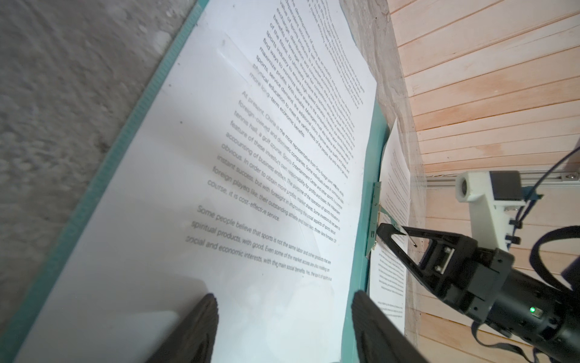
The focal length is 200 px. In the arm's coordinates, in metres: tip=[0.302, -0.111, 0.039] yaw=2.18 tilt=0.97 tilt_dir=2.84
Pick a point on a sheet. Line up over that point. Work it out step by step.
Sheet: at (228, 209)
Where the gripper would land: (244, 287)
Offset right in the image ≈ -0.011 m
Offset up in the image ≈ 0.040 m
Image right, in the arm's axes = (cos(yaw), sin(yaw)) = (cos(2.18), sin(2.18)) = (-0.572, 0.820)
Image up, in the arm's axes = (-sin(yaw), cos(yaw)) = (-0.820, -0.572)
Move = offset right · image right + offset up · image up = -0.011 · (-0.572, 0.820) + 0.040 · (-0.820, -0.572) = (-0.027, -0.032) m
Goal = tip + move = (0.302, -0.111) + (-0.027, -0.032) = (0.275, -0.143) m
Distance to move = √((-0.027)² + (-0.032)²) = 0.042 m
Lined up to begin with (within 0.02 m)? 0.042 ≥ 0.02, so no
